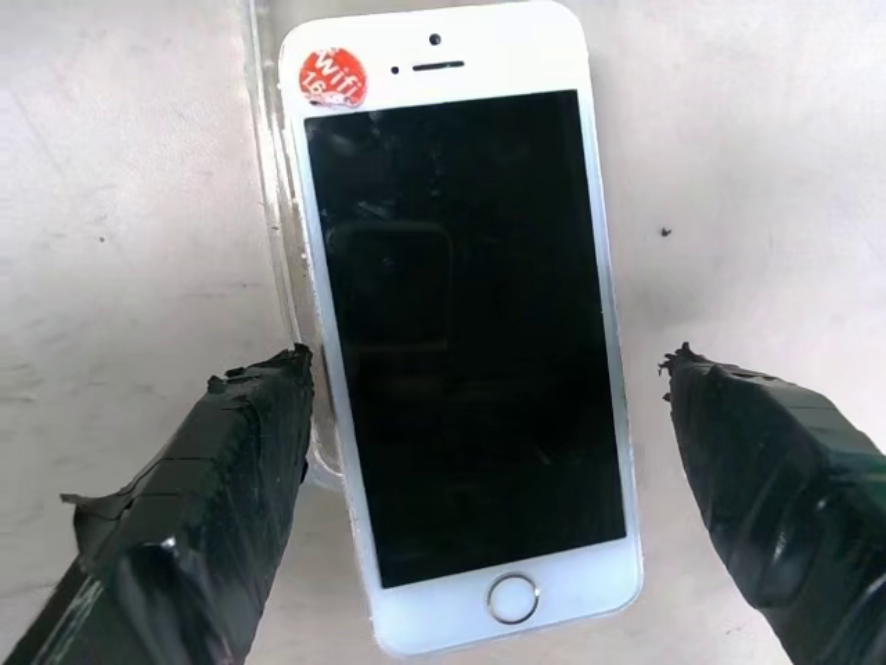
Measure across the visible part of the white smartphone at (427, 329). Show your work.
Actual size ≈ 5.5 cm
Endpoints: (321, 342), (614, 309)
Size in the image = sqrt((614 - 321)^2 + (342 - 309)^2) = 295 px
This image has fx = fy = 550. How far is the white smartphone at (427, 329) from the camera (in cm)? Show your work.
Depth = focal length * actual size / size in the image = 550 * 5.5 / 295 = 10.3 cm
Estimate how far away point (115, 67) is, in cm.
9.7
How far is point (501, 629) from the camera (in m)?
0.11
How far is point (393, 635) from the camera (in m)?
0.10
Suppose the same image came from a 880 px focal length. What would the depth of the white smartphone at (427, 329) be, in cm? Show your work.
Depth = focal length * actual size / size in the image = 880 * 5.5 / 295 = 16.4 cm
